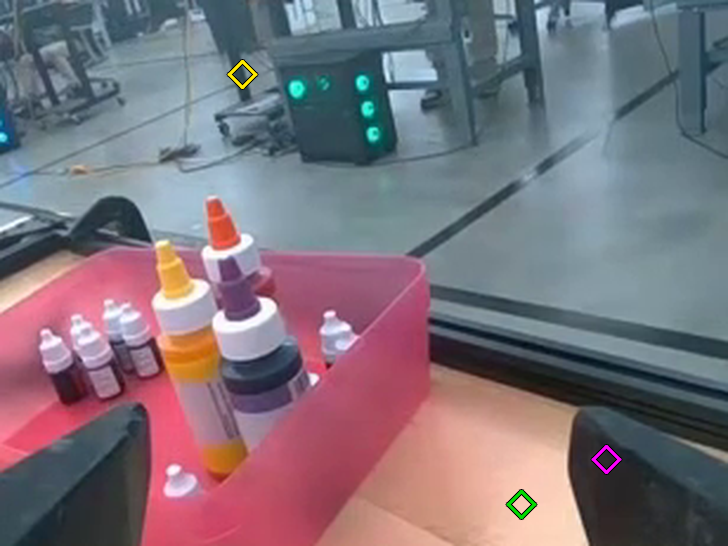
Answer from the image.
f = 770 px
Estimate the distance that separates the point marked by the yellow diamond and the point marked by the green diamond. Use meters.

About 3.46 metres

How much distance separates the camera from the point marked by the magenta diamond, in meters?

About 0.10 metres

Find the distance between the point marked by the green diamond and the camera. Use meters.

About 0.32 metres

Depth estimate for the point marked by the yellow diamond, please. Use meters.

About 3.56 metres

